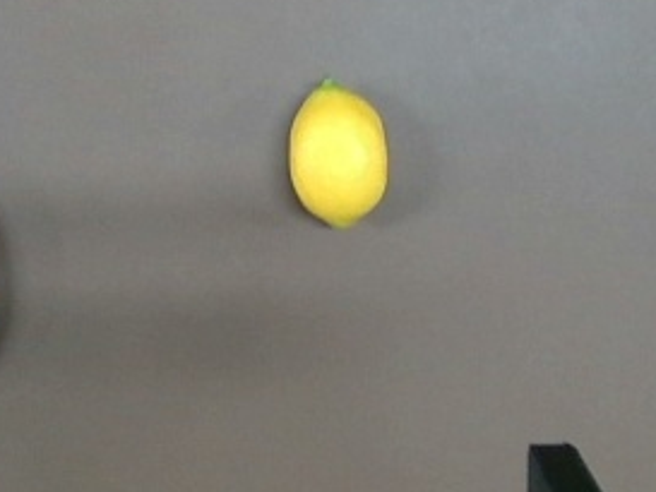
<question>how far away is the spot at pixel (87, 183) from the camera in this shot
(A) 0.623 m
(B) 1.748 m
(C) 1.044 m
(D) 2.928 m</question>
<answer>A</answer>
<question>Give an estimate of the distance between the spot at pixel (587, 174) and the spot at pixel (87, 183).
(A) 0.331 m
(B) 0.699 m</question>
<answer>A</answer>
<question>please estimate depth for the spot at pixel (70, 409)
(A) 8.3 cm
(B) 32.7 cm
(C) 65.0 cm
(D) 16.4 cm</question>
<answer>C</answer>
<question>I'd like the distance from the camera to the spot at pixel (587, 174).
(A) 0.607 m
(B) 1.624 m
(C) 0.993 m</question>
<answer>A</answer>
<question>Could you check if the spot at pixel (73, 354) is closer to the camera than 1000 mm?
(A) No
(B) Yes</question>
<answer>B</answer>
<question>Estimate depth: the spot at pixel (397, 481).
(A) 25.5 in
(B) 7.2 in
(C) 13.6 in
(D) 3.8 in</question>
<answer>A</answer>
